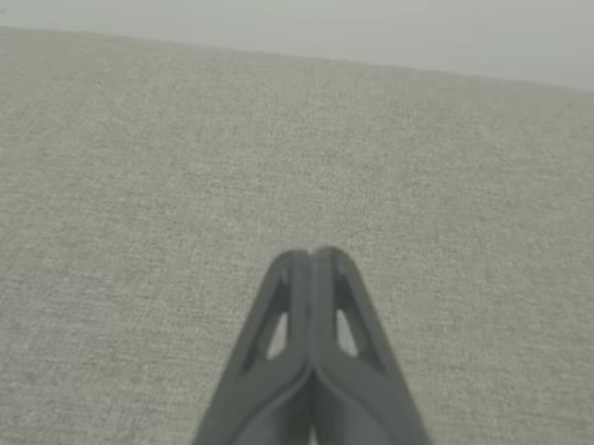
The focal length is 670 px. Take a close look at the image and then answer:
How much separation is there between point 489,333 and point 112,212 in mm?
169

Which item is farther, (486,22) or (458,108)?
(486,22)

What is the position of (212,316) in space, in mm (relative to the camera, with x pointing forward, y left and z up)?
(255, 31, -35)

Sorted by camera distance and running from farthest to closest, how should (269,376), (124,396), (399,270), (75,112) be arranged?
(75,112), (399,270), (124,396), (269,376)

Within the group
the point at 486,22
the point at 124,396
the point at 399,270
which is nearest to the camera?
the point at 124,396

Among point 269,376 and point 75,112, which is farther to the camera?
point 75,112

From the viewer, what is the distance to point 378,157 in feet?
1.167

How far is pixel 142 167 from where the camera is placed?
0.334 m

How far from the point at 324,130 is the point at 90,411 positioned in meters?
0.212

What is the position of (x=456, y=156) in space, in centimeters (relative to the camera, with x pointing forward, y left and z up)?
(36.5, -8.9, 3.7)

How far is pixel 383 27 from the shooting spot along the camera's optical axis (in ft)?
2.216

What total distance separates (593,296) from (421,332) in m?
0.081

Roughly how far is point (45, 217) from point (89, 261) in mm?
37

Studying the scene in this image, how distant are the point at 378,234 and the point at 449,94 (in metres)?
0.182

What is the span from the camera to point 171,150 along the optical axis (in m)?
0.349

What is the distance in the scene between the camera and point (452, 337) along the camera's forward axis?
0.253 meters

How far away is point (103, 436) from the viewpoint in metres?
0.215

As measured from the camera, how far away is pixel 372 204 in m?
0.319

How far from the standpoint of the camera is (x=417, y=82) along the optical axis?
46.5 centimetres

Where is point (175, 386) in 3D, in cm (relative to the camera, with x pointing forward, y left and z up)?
(23.0, 4.0, -5.5)

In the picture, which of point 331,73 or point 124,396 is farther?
point 331,73

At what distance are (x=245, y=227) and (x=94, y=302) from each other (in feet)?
0.238

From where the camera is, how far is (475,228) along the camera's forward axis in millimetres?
309
